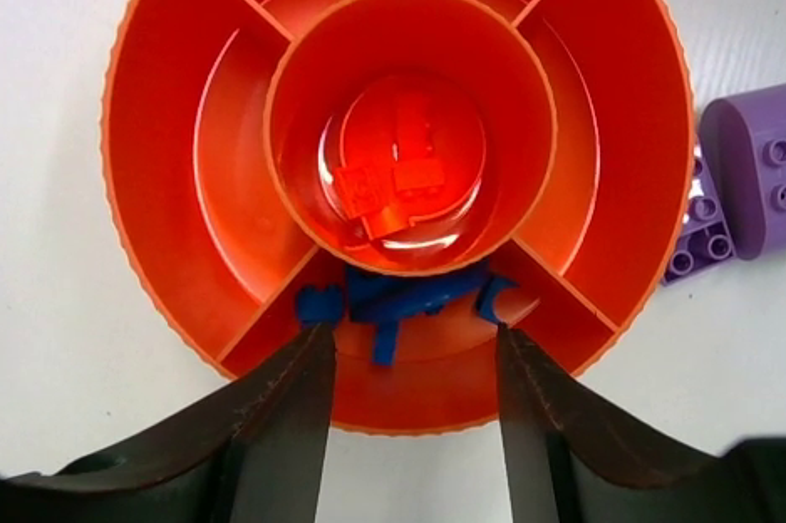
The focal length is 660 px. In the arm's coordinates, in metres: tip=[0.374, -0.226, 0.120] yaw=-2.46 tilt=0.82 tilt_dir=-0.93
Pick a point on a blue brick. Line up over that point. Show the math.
Blue brick: at (394, 305)
Going straight down, the gripper lands at: (412, 316)
Error right in the image ≈ -0.005 m
Error up in the image ≈ 0.003 m
Image right, in the arm's axes = (cos(yaw), sin(yaw)) = (cos(-2.46), sin(-2.46)) = (-0.777, -0.630)
Image up, in the arm's axes = (-sin(yaw), cos(yaw)) = (0.630, -0.777)
Move = error right × image right + error up × image up = -0.005 × (-0.777, -0.630) + 0.003 × (0.630, -0.777) = (0.006, 0.001) m
New position = tip + move = (0.374, -0.226) + (0.006, 0.001) = (0.380, -0.225) m
Distance to move = √(0.006² + 0.001²) = 0.006 m
Lined up to begin with (within 0.02 m)? 0.006 < 0.02, so yes
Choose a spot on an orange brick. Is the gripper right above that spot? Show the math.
Orange brick: at (403, 180)
Going straight down, the gripper lands at: (412, 316)
Error right in the image ≈ -0.003 m
Error up in the image ≈ 0.041 m
Image right, in the arm's axes = (cos(yaw), sin(yaw)) = (cos(-2.46), sin(-2.46)) = (-0.777, -0.630)
Image up, in the arm's axes = (-sin(yaw), cos(yaw)) = (0.630, -0.777)
Move = error right × image right + error up × image up = -0.003 × (-0.777, -0.630) + 0.041 × (0.630, -0.777) = (0.028, -0.030) m
New position = tip + move = (0.374, -0.226) + (0.028, -0.030) = (0.402, -0.256) m
Distance to move = √(0.028² + (-0.030)²) = 0.041 m
Lined up (within 0.02 m)? 0.041 ≥ 0.02, so no
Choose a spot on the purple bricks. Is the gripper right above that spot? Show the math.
Purple bricks: at (770, 171)
Going straight down, the gripper lands at: (412, 316)
Error right in the image ≈ 0.126 m
Error up in the image ≈ 0.044 m
Image right, in the arm's axes = (cos(yaw), sin(yaw)) = (cos(-2.46), sin(-2.46)) = (-0.777, -0.630)
Image up, in the arm's axes = (-sin(yaw), cos(yaw)) = (0.630, -0.777)
Move = error right × image right + error up × image up = 0.126 × (-0.777, -0.630) + 0.044 × (0.630, -0.777) = (-0.070, -0.114) m
New position = tip + move = (0.374, -0.226) + (-0.070, -0.114) = (0.304, -0.340) m
Distance to move = √((-0.070)² + (-0.114)²) = 0.134 m
Lined up (within 0.02 m)? 0.134 ≥ 0.02, so no
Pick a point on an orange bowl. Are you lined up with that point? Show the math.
Orange bowl: at (151, 111)
Going straight down, the gripper lands at: (412, 316)
Error right in the image ≈ -0.069 m
Error up in the image ≈ 0.058 m
Image right, in the arm's axes = (cos(yaw), sin(yaw)) = (cos(-2.46), sin(-2.46)) = (-0.777, -0.630)
Image up, in the arm's axes = (-sin(yaw), cos(yaw)) = (0.630, -0.777)
Move = error right × image right + error up × image up = -0.069 × (-0.777, -0.630) + 0.058 × (0.630, -0.777) = (0.090, -0.002) m
New position = tip + move = (0.374, -0.226) + (0.090, -0.002) = (0.464, -0.228) m
Distance to move = √(0.090² + (-0.002)²) = 0.090 m
Lined up (within 0.02 m)? 0.090 ≥ 0.02, so no
